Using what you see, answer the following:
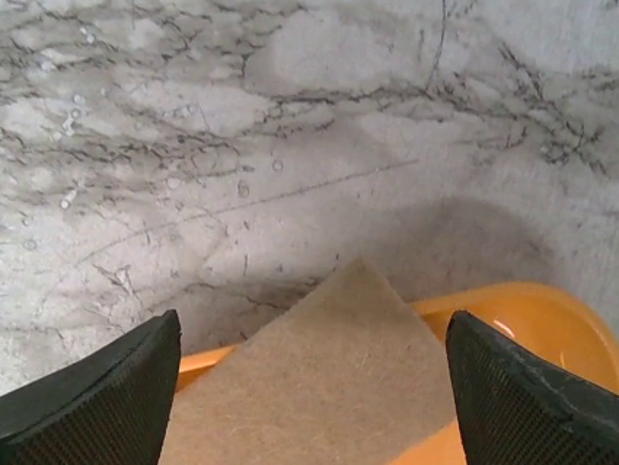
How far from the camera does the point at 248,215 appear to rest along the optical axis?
30.3 cm

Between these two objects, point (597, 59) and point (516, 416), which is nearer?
point (516, 416)

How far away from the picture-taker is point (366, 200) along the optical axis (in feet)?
1.004

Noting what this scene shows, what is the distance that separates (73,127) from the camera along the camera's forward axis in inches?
11.86

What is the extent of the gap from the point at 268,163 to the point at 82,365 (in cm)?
20.9

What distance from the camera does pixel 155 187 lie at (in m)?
0.301

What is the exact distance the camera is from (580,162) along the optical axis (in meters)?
0.313

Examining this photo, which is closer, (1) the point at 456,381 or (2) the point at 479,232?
(1) the point at 456,381

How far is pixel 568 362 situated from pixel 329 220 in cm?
13.9

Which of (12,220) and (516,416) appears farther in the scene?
(12,220)

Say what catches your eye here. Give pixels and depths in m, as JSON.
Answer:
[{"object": "storage basket", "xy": [552, 324], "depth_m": 0.260}]

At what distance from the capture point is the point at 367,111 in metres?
0.309

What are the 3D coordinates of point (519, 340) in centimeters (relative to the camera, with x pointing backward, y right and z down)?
(-30.1, 11.2, 5.8)

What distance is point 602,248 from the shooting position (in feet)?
1.019

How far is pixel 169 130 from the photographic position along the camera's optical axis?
30.4 cm

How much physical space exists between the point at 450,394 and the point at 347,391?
1.88 inches

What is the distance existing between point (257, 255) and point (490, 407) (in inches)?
8.00

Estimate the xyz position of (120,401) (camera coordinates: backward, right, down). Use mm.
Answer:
(-106, -36, 32)
